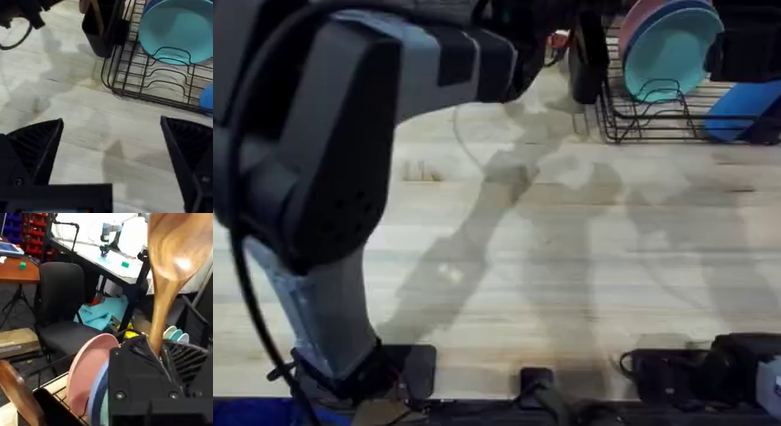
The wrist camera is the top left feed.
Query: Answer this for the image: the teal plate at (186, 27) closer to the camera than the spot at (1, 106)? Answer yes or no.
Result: yes
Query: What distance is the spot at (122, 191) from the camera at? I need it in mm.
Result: 462 millimetres.
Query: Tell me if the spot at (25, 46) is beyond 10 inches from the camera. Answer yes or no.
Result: yes
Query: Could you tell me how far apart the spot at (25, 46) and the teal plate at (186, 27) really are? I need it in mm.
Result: They're about 393 millimetres apart.
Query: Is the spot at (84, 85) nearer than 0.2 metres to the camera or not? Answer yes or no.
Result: no
